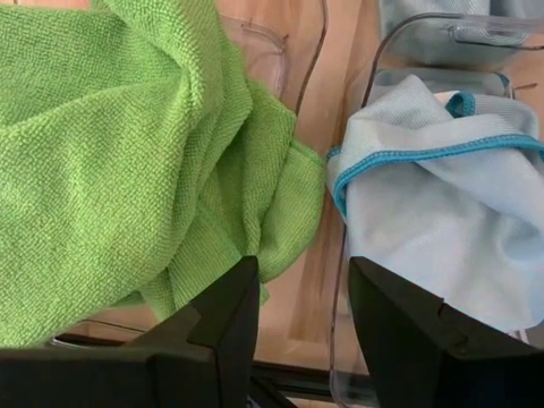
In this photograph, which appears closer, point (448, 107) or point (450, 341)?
point (450, 341)

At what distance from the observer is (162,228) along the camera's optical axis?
6.40 inches

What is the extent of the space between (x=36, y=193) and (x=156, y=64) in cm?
8.3

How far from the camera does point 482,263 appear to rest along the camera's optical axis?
0.204m

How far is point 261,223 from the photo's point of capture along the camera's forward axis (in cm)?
22.7

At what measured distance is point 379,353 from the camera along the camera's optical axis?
84 millimetres

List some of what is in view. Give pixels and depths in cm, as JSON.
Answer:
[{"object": "green towel", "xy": [99, 159], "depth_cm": 15.7}, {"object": "blue towel", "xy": [461, 204], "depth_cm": 20.2}]

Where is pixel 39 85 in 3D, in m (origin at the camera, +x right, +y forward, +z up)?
(-0.110, 0.172, 0.056)

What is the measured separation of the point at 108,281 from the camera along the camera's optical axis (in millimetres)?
162

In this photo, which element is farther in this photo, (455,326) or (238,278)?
(238,278)

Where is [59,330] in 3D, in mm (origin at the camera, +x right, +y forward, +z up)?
(-95, 162, -56)

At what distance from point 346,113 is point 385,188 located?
12.4 cm

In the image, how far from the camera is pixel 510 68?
30.2 centimetres

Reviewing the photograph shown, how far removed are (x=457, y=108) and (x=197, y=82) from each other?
0.175 m

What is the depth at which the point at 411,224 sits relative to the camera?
0.678 ft

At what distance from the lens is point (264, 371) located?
1.135 ft

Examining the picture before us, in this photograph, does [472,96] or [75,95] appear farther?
[472,96]

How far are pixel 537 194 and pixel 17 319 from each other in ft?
0.808
